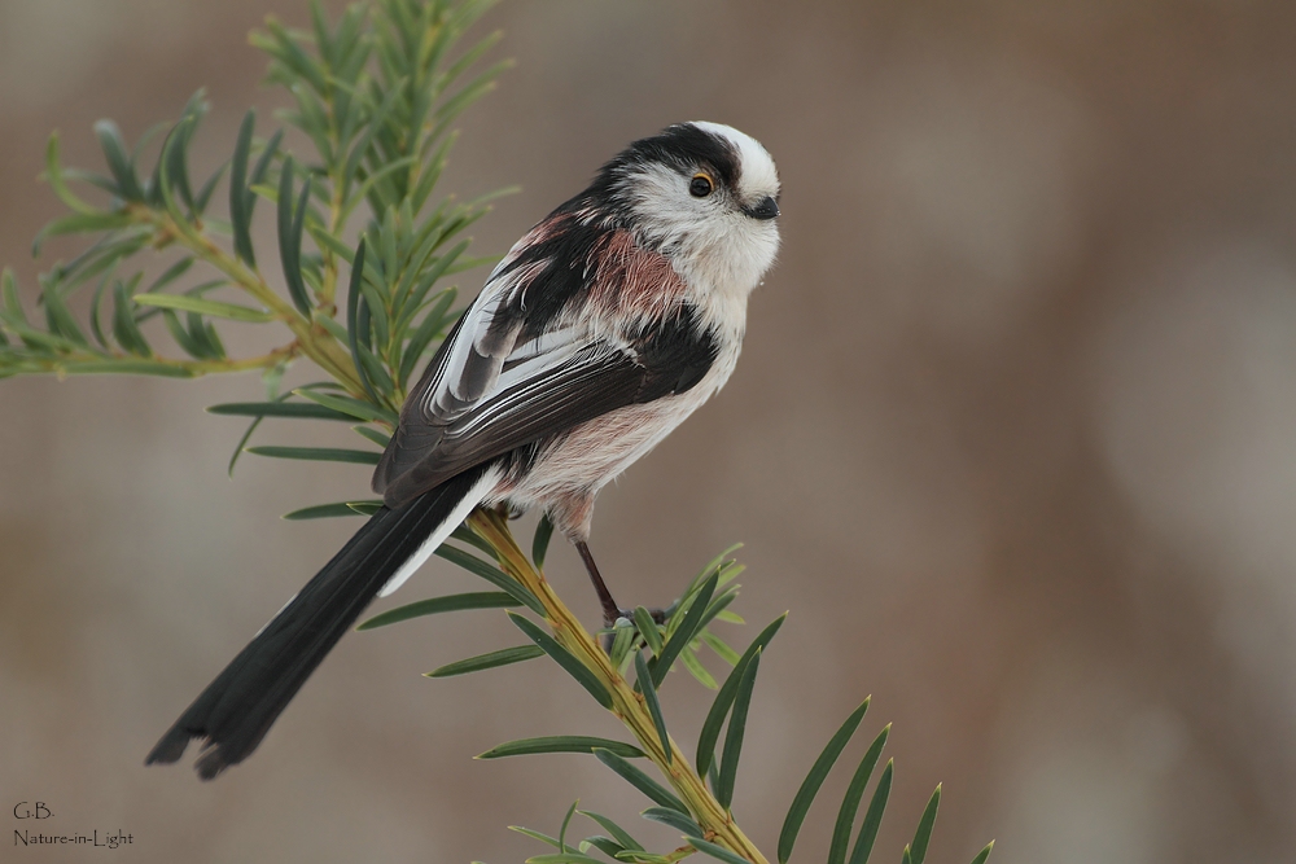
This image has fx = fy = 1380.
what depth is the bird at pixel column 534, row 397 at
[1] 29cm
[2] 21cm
[2] 21cm

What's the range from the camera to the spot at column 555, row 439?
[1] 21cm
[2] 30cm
[1] 21cm

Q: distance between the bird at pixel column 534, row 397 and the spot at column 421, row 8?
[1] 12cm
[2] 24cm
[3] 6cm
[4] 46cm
[3] 6cm

